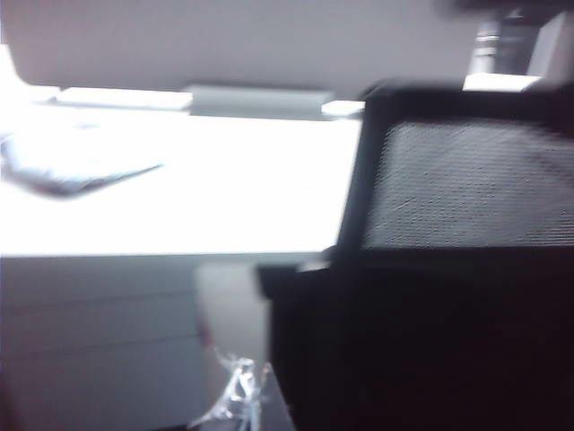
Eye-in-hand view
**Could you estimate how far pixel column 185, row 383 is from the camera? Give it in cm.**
100.5

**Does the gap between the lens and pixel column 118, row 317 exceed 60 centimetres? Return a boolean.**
True

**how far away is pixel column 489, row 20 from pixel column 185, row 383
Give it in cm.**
122.1

